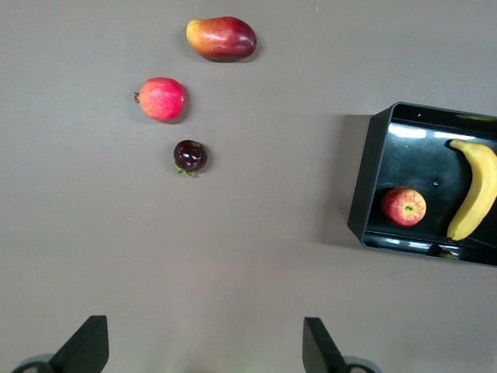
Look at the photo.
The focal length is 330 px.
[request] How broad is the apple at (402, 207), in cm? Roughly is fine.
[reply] 8 centimeters.
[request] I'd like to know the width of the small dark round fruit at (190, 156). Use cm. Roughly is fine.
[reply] 6 centimeters.
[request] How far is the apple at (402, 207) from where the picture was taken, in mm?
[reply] 581 millimeters.
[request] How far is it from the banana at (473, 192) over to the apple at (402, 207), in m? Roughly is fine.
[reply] 0.15 meters.
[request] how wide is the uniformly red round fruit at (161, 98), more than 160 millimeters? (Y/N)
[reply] N.
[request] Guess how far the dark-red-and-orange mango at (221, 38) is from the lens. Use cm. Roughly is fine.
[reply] 55 centimeters.
